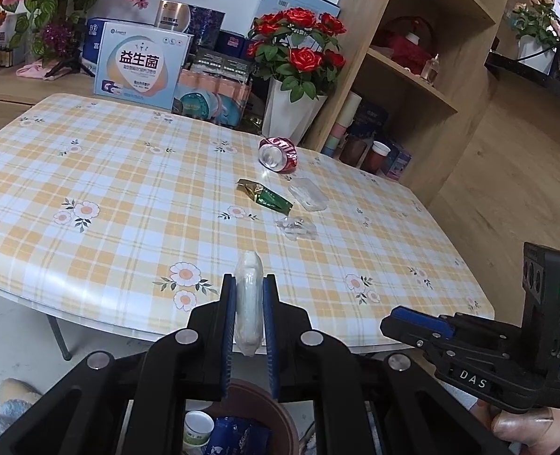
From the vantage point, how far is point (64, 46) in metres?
0.654

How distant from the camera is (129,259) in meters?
0.317

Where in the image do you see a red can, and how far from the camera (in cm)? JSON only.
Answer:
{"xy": [278, 153], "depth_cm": 60.7}

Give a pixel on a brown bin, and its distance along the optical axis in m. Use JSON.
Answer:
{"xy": [276, 412], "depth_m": 0.467}

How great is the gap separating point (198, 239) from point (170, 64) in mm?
586

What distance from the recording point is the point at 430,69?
77.5 cm

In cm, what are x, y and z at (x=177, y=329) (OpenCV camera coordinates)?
(-11.1, 11.5, 29.1)

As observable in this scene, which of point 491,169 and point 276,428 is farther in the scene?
point 491,169

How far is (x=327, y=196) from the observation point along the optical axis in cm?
64.5

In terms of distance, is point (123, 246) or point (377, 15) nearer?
point (123, 246)

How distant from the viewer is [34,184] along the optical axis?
31.7 centimetres

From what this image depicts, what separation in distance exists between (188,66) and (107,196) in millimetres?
568

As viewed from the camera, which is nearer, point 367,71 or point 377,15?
point 377,15

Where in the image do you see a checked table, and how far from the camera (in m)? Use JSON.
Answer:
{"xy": [108, 201], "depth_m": 0.367}

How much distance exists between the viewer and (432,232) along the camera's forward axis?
0.766 meters

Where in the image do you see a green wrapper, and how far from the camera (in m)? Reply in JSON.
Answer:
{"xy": [265, 196], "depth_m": 0.519}

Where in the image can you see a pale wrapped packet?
(247,309)

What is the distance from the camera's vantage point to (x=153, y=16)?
77.2 centimetres

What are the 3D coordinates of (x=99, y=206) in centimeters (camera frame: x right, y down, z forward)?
(-25.6, -2.7, 35.4)

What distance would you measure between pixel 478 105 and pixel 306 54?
0.658 m

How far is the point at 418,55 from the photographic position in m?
0.818

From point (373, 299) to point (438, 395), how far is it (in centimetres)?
41.3
